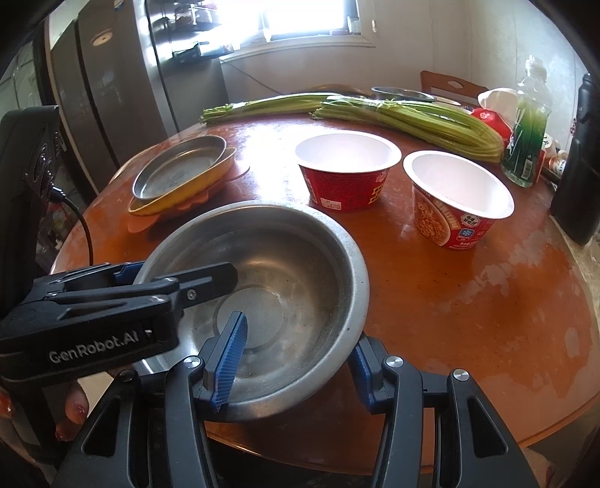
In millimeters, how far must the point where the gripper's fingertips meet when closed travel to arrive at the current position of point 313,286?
28

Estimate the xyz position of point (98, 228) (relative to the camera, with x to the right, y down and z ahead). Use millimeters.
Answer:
(-329, -48, 278)

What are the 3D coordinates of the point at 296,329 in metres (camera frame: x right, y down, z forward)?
(0.000, 0.045, 0.140)

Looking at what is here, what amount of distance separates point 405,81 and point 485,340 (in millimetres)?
1441

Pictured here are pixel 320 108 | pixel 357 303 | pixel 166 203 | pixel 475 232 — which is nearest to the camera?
pixel 357 303

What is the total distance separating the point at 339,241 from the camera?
130 millimetres

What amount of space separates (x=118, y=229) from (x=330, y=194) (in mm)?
292

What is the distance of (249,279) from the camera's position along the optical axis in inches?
6.58

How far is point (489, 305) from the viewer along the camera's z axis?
13.0 cm

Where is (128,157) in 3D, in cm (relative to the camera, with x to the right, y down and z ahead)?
(-89.3, -53.0, 90.5)

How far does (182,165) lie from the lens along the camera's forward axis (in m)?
0.28

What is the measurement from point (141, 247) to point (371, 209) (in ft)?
0.83

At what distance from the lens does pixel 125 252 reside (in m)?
0.22

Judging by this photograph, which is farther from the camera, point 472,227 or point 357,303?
point 472,227

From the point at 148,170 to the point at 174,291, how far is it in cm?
28.3

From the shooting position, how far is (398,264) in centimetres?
16.9

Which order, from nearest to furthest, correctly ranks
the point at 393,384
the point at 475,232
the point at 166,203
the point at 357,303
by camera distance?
the point at 393,384 < the point at 357,303 < the point at 475,232 < the point at 166,203

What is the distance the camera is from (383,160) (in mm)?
204

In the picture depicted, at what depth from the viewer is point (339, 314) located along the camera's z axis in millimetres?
115

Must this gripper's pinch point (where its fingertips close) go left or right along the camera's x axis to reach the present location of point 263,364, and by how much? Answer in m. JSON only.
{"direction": "left", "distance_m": 0.021}

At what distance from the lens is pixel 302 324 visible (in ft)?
0.46

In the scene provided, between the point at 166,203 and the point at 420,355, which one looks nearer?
the point at 420,355

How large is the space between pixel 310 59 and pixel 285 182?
1.26 metres

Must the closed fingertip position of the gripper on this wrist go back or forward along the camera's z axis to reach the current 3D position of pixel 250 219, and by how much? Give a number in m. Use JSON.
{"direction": "forward", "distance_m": 0.034}

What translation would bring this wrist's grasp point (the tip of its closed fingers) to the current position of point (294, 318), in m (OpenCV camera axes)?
(-0.002, 0.002, 0.016)

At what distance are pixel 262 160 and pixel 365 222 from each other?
0.20m

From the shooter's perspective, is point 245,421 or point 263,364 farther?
point 263,364
